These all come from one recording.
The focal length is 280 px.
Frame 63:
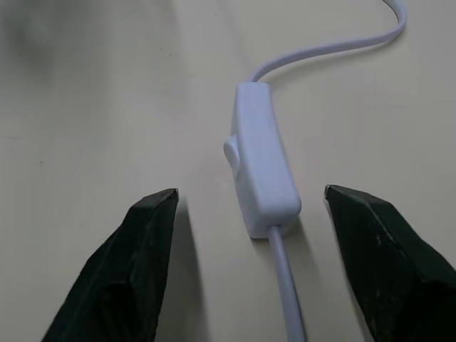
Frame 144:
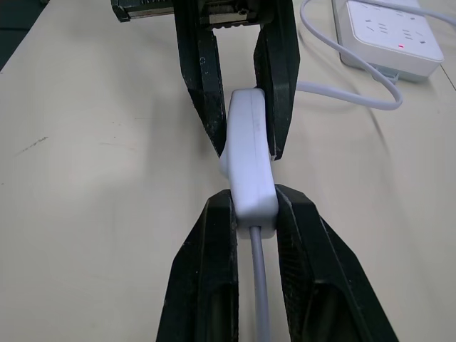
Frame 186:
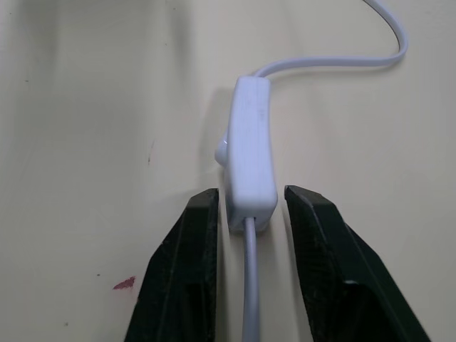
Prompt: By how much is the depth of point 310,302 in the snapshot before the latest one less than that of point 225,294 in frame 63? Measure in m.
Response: 0.034 meters

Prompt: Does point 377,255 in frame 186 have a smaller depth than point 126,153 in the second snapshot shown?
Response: Yes

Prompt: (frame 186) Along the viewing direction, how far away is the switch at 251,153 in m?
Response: Roughly 0.091 meters

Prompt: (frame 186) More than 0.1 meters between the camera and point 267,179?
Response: No

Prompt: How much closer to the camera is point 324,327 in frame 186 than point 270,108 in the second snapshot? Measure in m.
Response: 0.045 meters

